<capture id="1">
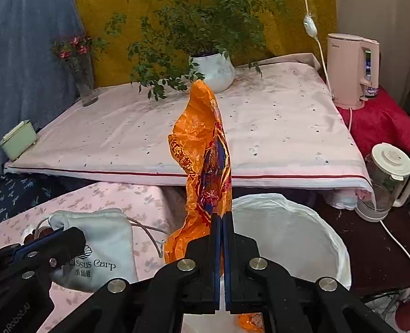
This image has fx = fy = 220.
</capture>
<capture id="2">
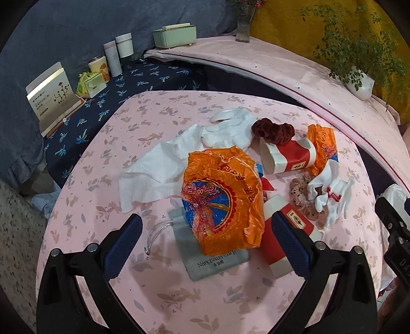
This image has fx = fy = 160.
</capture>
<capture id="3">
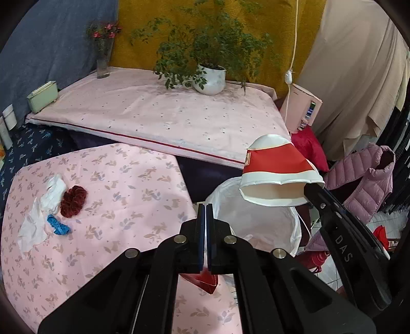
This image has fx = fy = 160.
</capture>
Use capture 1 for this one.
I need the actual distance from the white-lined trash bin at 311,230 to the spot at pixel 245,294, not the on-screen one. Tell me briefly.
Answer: Roughly 29.3 cm in a straight line.
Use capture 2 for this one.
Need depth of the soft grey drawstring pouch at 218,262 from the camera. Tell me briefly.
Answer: 16.0 cm or so.
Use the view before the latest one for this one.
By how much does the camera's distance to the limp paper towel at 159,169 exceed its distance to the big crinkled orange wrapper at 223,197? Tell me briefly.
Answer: Something like 6.1 cm.
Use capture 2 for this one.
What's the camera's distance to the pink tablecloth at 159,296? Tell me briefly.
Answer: Looks like 13.6 cm.
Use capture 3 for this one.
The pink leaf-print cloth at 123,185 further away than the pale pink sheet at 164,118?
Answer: no
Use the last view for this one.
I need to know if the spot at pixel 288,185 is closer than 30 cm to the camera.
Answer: yes
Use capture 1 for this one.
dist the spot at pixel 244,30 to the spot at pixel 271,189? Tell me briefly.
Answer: approx 47.1 cm
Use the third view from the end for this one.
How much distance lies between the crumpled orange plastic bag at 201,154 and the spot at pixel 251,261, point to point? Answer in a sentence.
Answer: I get 11.3 cm.
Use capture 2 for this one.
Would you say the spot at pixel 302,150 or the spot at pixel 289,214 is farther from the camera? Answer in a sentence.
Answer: That's the spot at pixel 302,150.
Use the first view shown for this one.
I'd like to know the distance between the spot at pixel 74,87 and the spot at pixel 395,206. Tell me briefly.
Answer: Roughly 166.3 cm in a straight line.
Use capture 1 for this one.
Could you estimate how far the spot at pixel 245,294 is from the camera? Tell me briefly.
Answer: Estimated at 6.8 cm.
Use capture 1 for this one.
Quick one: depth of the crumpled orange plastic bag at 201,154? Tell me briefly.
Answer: About 18.1 cm.
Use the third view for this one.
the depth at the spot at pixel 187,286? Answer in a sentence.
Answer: It's about 22.5 cm away.
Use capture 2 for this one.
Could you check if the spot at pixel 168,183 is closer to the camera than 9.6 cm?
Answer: no
